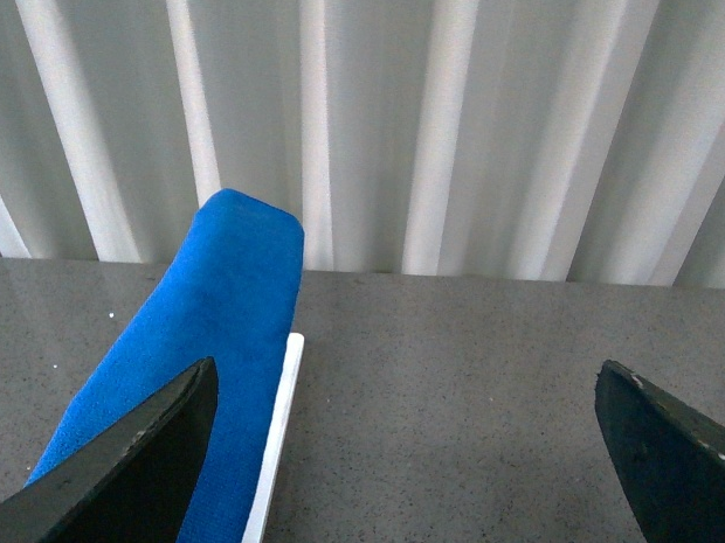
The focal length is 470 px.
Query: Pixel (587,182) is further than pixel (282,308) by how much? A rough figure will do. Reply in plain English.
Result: The gap is 240 mm.
